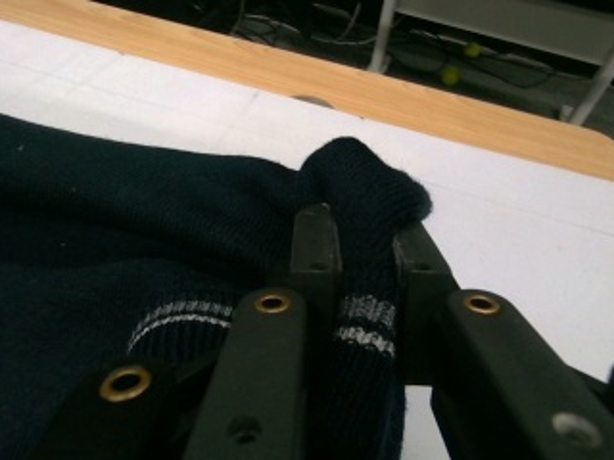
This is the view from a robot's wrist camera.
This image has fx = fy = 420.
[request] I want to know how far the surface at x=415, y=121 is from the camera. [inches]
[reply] 12.8 inches
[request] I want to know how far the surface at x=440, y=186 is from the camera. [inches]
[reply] 10.0 inches
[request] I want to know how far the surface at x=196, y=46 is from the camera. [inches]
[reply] 14.9 inches
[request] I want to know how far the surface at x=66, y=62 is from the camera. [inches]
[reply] 12.5 inches
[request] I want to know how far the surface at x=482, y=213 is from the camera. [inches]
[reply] 9.4 inches
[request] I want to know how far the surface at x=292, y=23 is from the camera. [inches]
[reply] 63.6 inches
